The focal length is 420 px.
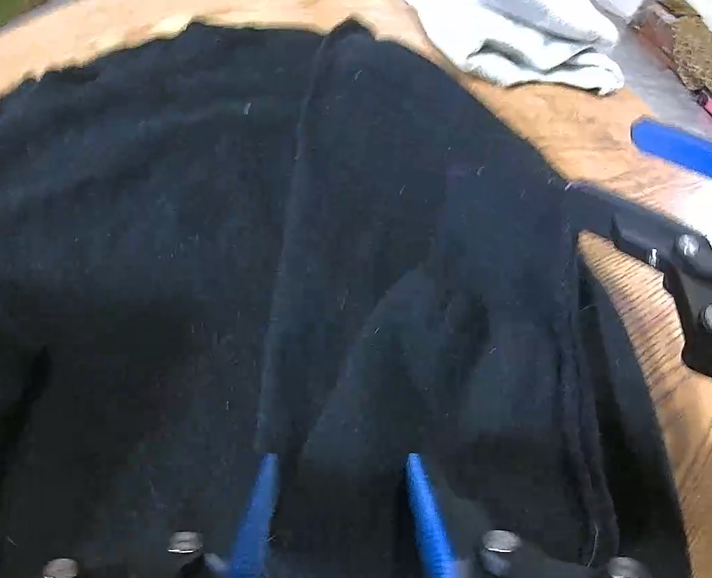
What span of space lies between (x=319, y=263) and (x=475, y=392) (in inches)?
3.09

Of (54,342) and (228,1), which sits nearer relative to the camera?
(54,342)

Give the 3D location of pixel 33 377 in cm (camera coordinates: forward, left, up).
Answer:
(12.7, 12.5, -2.9)

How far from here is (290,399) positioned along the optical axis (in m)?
0.141

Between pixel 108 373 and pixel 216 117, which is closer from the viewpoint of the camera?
pixel 108 373

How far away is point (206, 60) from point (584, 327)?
0.265 meters

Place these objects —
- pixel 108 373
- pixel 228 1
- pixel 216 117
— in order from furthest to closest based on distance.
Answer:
pixel 228 1 > pixel 216 117 > pixel 108 373

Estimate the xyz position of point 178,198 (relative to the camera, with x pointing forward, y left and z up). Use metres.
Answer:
(0.176, 0.079, 0.043)

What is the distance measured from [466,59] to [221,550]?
32.4 cm

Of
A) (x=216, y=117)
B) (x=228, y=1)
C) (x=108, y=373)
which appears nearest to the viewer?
(x=108, y=373)

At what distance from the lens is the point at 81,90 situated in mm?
208

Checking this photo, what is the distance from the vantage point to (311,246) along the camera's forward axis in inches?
6.74

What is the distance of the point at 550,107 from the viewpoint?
0.920ft

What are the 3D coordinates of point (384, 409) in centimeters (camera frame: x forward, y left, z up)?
(14.1, -1.0, -4.1)

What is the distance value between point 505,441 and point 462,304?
5.7 centimetres

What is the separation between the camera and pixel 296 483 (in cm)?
12.4

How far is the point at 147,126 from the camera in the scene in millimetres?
194

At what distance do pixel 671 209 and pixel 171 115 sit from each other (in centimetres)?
34.9

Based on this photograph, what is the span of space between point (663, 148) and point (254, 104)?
0.198 m

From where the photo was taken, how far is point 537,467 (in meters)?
0.140

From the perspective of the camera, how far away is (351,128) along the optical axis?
0.210 m

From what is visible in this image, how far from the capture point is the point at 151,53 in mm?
231

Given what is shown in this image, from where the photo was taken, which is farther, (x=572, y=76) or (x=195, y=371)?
(x=572, y=76)
